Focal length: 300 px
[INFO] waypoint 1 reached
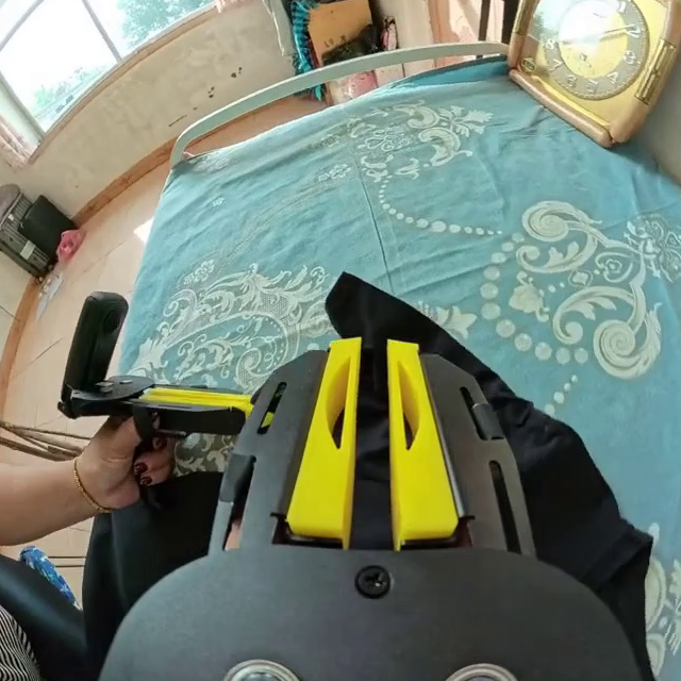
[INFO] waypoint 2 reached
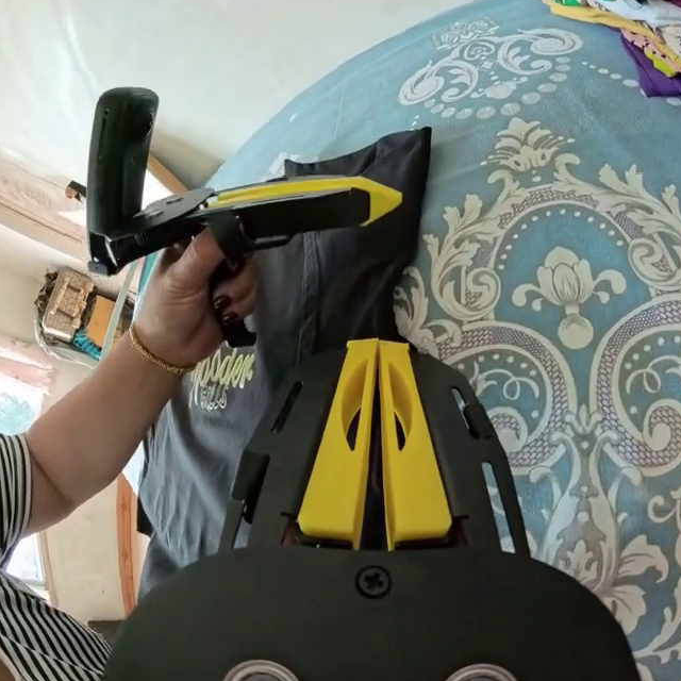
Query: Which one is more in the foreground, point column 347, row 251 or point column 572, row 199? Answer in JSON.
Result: {"answer": "point column 572, row 199"}
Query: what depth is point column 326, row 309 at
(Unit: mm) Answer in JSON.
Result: {"answer_mm": 249}
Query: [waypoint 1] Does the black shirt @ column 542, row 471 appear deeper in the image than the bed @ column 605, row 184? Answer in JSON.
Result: {"answer": false}
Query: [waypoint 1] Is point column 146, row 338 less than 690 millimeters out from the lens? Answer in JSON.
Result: {"answer": true}
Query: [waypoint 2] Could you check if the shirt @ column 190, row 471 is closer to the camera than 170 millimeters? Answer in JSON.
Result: {"answer": false}
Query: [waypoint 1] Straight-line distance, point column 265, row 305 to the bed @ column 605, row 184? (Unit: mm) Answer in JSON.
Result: {"answer_mm": 533}
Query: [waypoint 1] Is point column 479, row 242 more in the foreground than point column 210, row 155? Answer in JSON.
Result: {"answer": true}
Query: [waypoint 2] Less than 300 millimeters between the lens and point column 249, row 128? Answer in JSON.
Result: {"answer": false}
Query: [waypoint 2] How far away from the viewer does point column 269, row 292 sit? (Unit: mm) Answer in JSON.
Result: {"answer_mm": 339}
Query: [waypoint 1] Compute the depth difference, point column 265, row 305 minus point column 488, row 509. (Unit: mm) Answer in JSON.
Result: {"answer_mm": 321}
